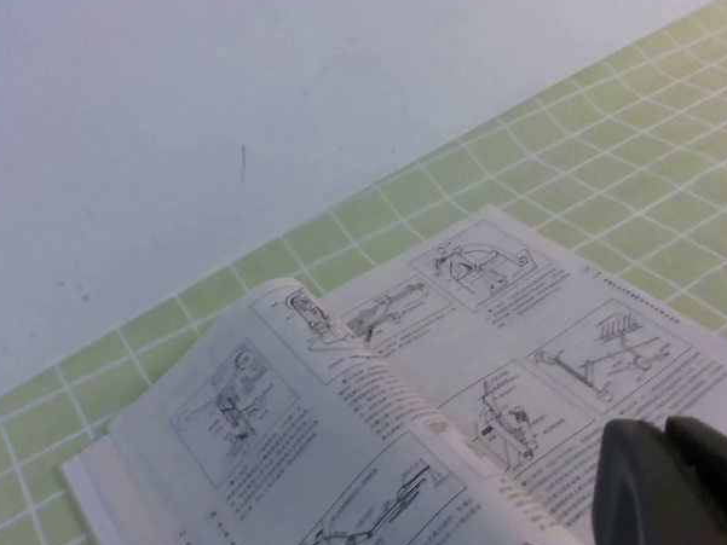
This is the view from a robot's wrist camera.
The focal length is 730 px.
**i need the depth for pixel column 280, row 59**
537 mm

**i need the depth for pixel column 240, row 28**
500 mm

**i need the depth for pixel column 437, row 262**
572 mm

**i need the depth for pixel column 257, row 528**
400 mm

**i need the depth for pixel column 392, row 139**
665 mm

